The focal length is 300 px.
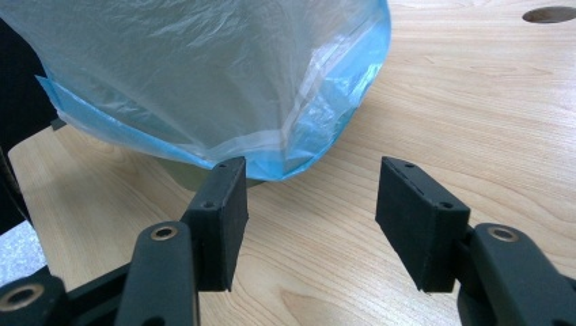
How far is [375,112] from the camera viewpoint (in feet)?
0.911

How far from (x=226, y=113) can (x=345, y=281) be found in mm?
116

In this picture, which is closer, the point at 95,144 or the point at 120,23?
the point at 120,23

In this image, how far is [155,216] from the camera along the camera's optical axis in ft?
0.811

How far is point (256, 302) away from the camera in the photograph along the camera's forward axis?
0.171 metres

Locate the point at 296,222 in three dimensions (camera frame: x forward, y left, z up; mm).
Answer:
(206, -7, -41)

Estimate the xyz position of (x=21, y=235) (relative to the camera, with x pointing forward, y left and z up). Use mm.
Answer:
(1355, 1230, -338)

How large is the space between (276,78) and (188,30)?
4.8 centimetres

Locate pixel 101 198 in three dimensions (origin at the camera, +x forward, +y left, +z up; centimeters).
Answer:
(28.8, 18.3, -3.6)

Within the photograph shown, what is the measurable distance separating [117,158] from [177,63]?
0.823 ft

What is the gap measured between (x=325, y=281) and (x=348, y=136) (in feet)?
0.440

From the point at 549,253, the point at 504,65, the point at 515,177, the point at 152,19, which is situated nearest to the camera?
the point at 152,19

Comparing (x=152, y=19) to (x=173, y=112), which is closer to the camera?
(x=152, y=19)

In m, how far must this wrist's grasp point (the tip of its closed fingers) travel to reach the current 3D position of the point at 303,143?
0.064

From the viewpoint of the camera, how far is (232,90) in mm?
155

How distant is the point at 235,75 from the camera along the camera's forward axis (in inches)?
5.89

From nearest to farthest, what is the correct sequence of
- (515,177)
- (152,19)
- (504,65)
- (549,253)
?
(152,19), (549,253), (515,177), (504,65)

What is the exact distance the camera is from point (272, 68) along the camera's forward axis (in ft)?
0.495

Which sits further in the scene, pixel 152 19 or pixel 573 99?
pixel 573 99

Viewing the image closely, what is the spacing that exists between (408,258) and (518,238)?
2.7 cm

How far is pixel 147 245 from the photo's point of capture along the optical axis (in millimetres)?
64

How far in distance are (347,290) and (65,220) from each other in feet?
0.880

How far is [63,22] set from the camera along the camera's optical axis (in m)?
0.140

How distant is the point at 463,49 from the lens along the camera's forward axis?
0.322 meters

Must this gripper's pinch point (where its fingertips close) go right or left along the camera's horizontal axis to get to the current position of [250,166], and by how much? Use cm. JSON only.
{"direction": "left", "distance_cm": 3.0}

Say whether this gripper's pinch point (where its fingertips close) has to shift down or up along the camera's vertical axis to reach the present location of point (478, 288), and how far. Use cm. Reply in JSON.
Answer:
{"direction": "down", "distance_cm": 2.1}

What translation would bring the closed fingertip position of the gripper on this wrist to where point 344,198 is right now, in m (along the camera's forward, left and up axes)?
(0.098, -0.032, -0.019)
